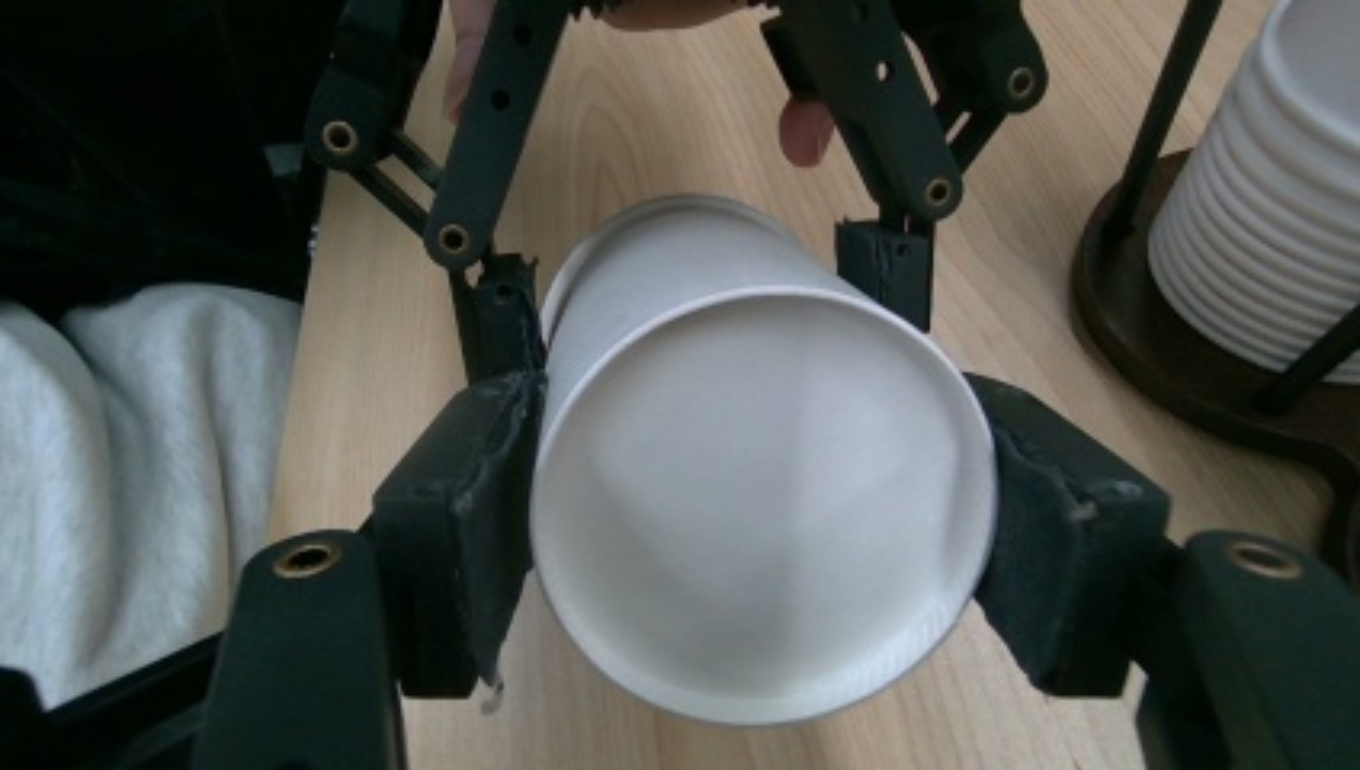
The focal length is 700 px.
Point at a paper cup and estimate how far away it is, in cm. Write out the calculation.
Location: (761, 518)
Edge pixels: (539, 450), (994, 475)
Apparent size = √((994 − 539)² + (475 − 450)²) = 456 px
Physical size ≈ 5.2 cm
Depth = focal length × physical size ÷ apparent size = 700 × 5.2 ÷ 456 = 8.0 cm
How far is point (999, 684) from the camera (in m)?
0.161
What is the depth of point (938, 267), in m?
0.226
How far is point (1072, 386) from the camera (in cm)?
19.6
